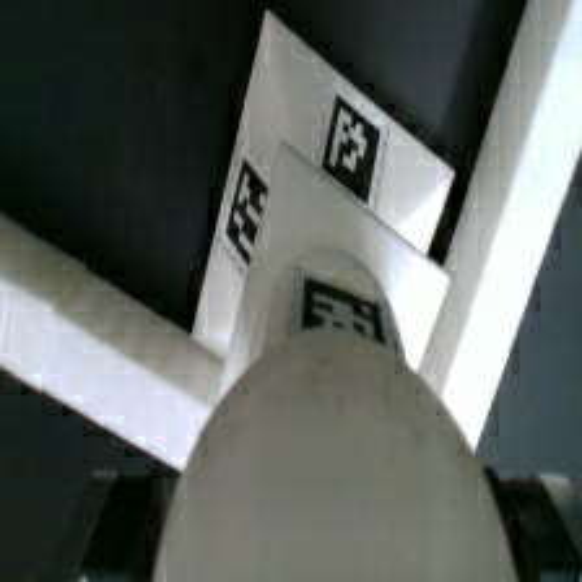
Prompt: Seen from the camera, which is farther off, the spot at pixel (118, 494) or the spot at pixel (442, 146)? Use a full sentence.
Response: For the spot at pixel (118, 494) versus the spot at pixel (442, 146), the deeper object is the spot at pixel (442, 146).

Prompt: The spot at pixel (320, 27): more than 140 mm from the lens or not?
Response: Yep

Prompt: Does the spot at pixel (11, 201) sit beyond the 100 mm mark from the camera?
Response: Yep

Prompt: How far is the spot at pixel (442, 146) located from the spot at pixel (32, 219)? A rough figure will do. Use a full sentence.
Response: The estimated distance from the spot at pixel (32, 219) to the spot at pixel (442, 146) is 185 mm.

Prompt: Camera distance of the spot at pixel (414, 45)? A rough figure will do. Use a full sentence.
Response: Measured from the camera, the spot at pixel (414, 45) is 175 mm away.

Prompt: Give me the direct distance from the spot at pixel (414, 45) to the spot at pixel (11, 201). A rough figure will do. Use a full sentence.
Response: The actual distance between the spot at pixel (414, 45) and the spot at pixel (11, 201) is close to 182 mm.

